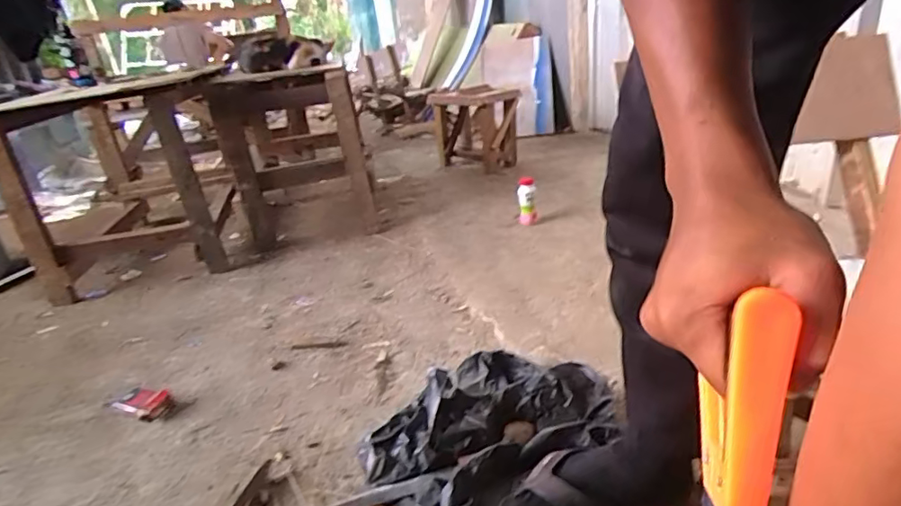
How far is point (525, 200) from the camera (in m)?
1.636
